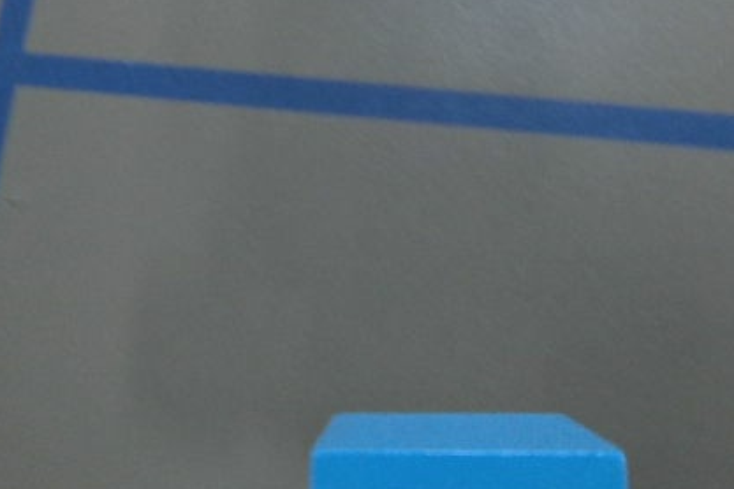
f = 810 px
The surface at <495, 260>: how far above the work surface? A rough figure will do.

about 0 centimeters

